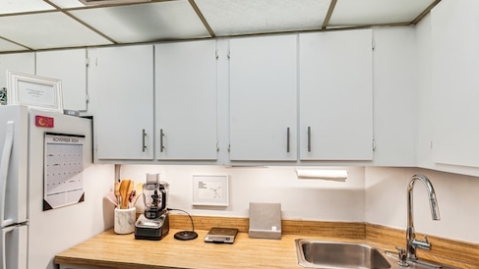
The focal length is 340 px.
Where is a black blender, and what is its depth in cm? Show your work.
Pixel: (153, 210)
Edges: (150, 239), (156, 173)
Apparent span = sqrt((156 - 150)^2 + (239 - 173)^2) = 66 px
Real span: about 39.2 cm
Distance = focal length * real span / apparent span = 340 * 39.2 / 66 = 201.9 cm
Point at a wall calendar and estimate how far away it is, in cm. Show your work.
Pixel: (63, 170)
Edges: (61, 206), (65, 134)
Apparent span = sqrt((65 - 61)^2 + (206 - 134)^2) = 72 px
Real span: about 37.0 cm
Distance = focal length * real span / apparent span = 340 * 37.0 / 72 = 174.7 cm
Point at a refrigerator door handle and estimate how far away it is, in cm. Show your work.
Pixel: (4, 175)
Edges: (0, 226), (10, 121)
Apparent span = sqrt((10 - 0)^2 + (226 - 121)^2) = 105 px
Real span: about 45.0 cm
Distance = focal length * real span / apparent span = 340 * 45.0 / 105 = 145.7 cm
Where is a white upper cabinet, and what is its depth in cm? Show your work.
Pixel: (335, 95)
Edges: (335, 159), (336, 31)
Apparent span = sqrt((336 - 335)^2 + (159 - 31)^2) = 128 px
Real span: about 64.7 cm
Distance = focal length * real span / apparent span = 340 * 64.7 / 128 = 171.9 cm
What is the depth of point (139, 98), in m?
1.923
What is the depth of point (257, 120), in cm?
179.8
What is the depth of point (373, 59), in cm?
170.2
